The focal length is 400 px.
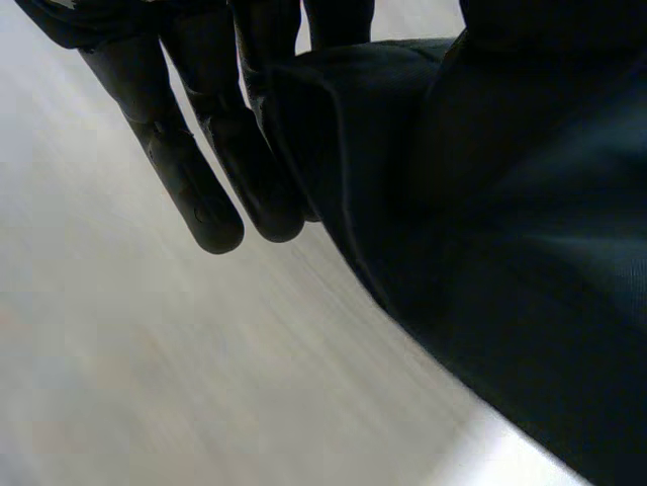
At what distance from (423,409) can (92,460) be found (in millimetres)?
440

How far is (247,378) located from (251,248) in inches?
6.91

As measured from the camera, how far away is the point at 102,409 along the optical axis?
498 mm

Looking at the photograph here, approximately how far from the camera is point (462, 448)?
0.572 metres

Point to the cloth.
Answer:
(504,252)

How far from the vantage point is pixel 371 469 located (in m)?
0.546

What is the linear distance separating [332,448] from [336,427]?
0.087ft

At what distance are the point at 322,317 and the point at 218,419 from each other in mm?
191

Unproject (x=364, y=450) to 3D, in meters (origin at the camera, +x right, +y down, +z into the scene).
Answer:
(0.055, 0.283, 0.548)

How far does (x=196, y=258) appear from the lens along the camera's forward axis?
0.543 m

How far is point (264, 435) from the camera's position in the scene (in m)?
0.524

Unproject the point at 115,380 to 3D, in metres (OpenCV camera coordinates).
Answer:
(-0.268, 0.172, 0.505)

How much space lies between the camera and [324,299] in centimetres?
56.6

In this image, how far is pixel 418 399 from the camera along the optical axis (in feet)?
1.879

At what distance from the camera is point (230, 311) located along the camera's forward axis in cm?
54.1
